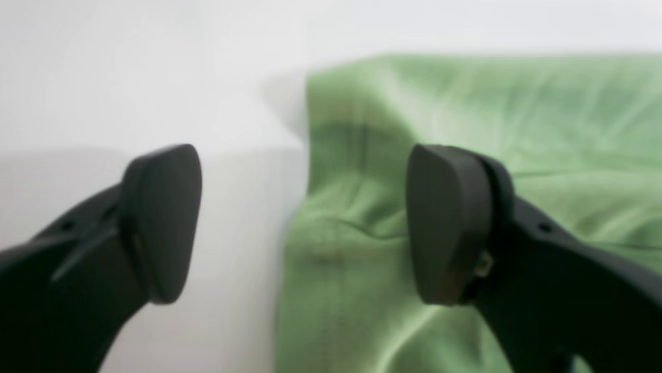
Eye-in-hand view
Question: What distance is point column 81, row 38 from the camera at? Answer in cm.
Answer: Maybe 13.0 cm.

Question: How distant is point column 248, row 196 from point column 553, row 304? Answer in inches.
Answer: About 4.0 in.

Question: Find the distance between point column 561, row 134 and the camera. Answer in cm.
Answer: The camera is 12.4 cm from point column 561, row 134.

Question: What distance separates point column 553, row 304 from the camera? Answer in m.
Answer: I'd say 0.068 m.

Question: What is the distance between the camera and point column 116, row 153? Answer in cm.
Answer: 13.4 cm, roughly.

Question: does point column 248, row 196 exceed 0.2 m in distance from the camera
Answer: No.

